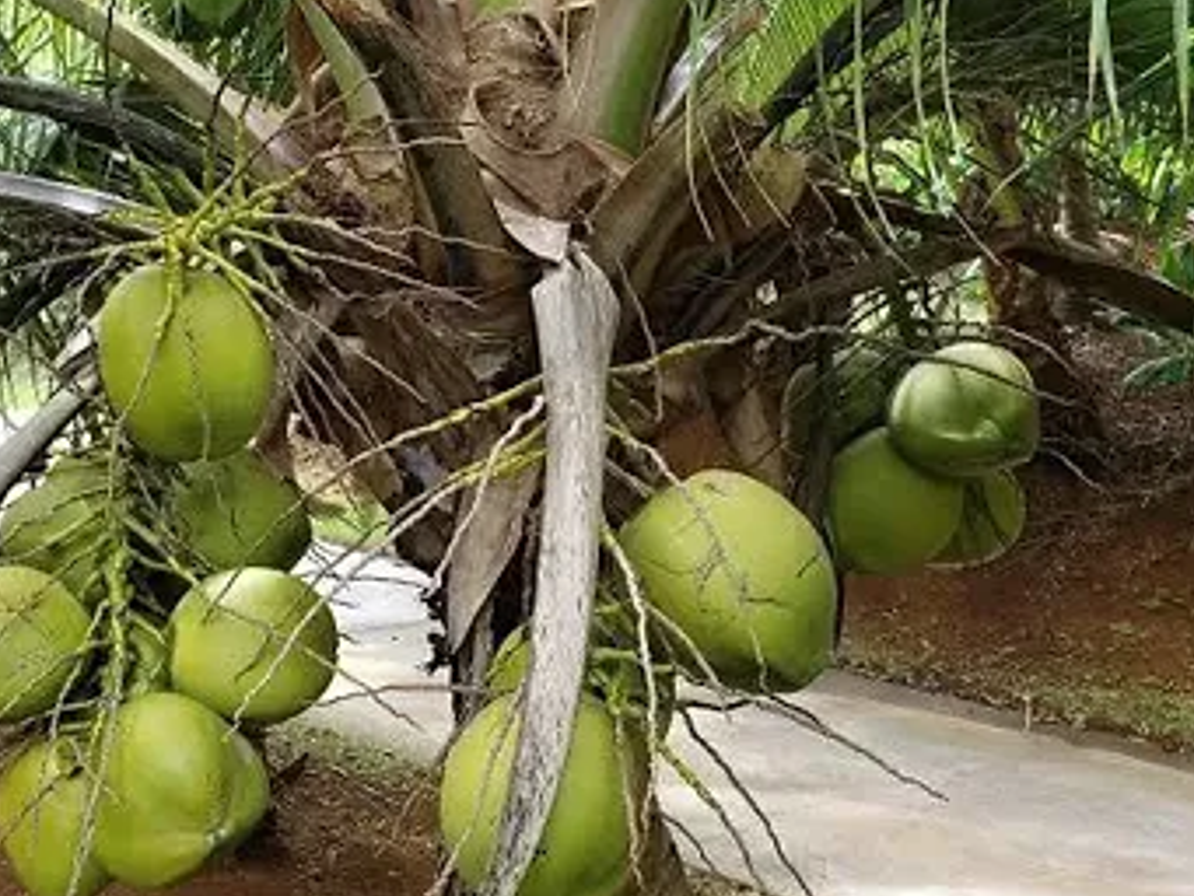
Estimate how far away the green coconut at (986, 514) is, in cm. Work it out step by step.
Opposite edges: (1009, 471), (970, 568)
Physical size: about 11.7 cm
Size in pixels = sqrt((1009 - 970)^2 + (568 - 471)^2) = 105 px
Focal length: about 1680 px
Depth = focal length * physical size / size in pixels = 1680 * 11.7 / 105 = 187.2 cm
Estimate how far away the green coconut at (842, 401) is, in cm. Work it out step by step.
Opposite edges: (782, 395), (887, 394)
Physical size: about 11.5 cm
Size in pixels = sqrt((887 - 782)^2 + (395 - 394)^2) = 105 px
Depth = focal length * physical size / size in pixels = 1680 * 11.5 / 105 = 184.0 cm
